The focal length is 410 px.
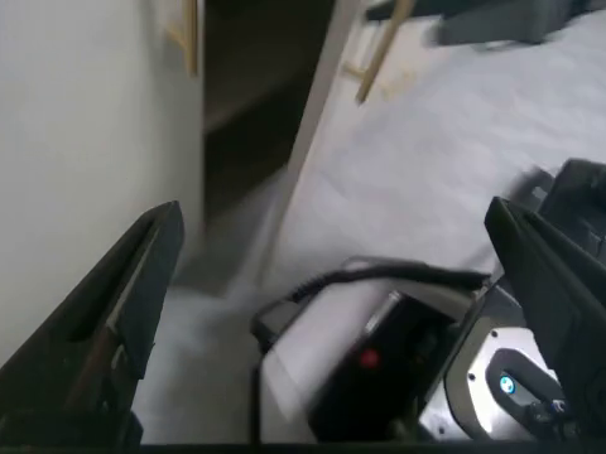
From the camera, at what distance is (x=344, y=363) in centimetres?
59.4

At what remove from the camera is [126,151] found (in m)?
0.399

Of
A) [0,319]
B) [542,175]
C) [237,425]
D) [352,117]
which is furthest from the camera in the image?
[542,175]

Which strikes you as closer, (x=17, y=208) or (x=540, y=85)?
(x=17, y=208)

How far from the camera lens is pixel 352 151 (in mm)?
1103

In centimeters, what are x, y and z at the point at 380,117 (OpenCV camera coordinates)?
(22.3, -31.5, 118.6)

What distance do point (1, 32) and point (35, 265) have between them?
24.7 centimetres

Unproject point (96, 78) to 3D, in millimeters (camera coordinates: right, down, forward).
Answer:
(-155, -112, 309)

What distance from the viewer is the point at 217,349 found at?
780 mm

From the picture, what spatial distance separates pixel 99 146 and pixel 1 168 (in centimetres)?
8.3

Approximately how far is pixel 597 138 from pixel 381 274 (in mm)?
1379

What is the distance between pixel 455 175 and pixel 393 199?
25.3 centimetres

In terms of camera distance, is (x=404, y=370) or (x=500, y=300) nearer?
(x=500, y=300)

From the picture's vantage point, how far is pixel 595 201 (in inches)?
21.90

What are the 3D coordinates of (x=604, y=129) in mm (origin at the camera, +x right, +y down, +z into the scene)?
(1181, -385, 1587)

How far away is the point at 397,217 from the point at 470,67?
74.3 centimetres

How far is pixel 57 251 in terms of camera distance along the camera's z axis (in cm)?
41.9

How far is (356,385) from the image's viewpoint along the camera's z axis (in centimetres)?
58.8

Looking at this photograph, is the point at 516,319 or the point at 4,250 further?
the point at 516,319

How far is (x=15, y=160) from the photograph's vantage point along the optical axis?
29.9cm

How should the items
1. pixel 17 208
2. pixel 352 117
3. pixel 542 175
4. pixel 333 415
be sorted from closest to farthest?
pixel 17 208
pixel 333 415
pixel 352 117
pixel 542 175

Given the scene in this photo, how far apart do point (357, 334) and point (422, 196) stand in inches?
23.77

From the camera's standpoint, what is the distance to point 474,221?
44.95 inches
